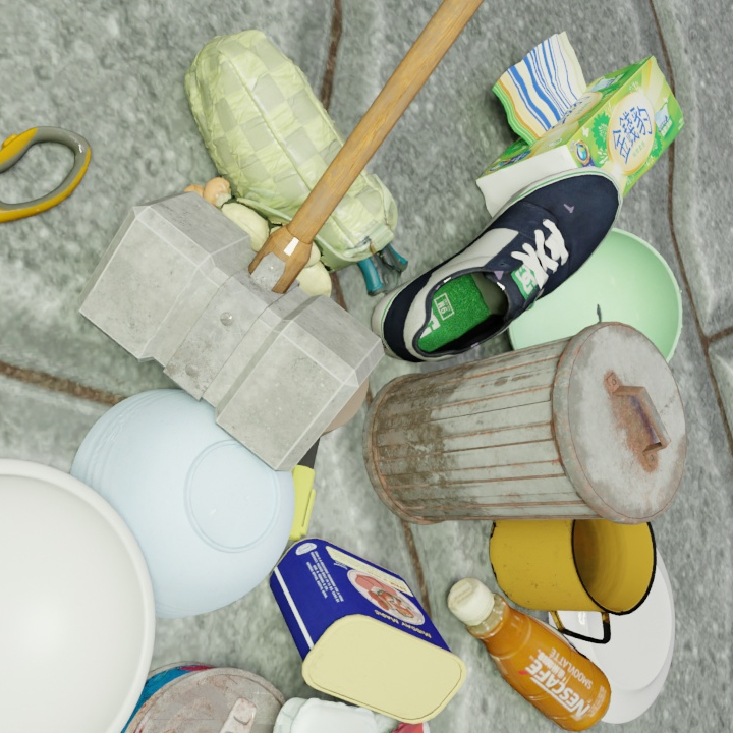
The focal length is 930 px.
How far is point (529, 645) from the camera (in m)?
0.711
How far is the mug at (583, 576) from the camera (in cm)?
76.1
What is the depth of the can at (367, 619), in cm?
62.0
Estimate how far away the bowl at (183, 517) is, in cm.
58.1
